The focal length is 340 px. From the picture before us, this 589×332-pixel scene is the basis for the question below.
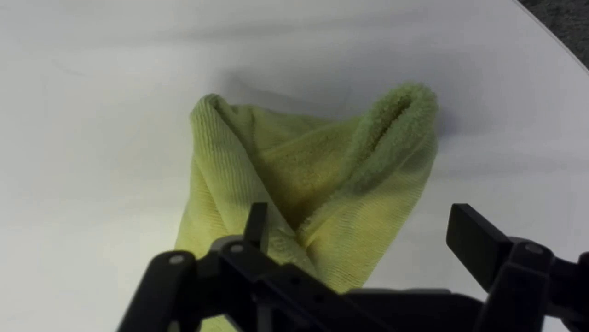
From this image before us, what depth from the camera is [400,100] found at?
182 mm

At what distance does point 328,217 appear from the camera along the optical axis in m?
0.19

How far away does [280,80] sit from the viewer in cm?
21.7

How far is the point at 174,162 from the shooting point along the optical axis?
8.99 inches

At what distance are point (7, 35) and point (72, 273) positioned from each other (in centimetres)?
16.4

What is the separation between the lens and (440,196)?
0.23 metres

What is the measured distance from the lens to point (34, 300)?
24.8 centimetres

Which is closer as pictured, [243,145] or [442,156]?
[243,145]

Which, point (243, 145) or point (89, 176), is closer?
point (243, 145)

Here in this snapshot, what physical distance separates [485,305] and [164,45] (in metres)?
0.21

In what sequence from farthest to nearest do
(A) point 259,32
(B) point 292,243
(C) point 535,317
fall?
(A) point 259,32 → (B) point 292,243 → (C) point 535,317

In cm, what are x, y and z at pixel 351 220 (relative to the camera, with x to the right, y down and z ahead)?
(3.1, 3.0, 18.8)

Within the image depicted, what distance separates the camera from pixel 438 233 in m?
0.24

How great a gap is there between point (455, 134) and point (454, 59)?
48mm

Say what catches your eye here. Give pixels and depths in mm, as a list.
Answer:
- white round table (91, 139): 225 mm
- yellow-green cloth (230, 175): 176 mm

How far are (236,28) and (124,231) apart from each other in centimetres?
15.8

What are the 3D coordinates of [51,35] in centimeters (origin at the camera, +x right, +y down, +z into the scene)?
(-15.3, -8.3, 21.2)

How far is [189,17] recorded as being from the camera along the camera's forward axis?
209mm
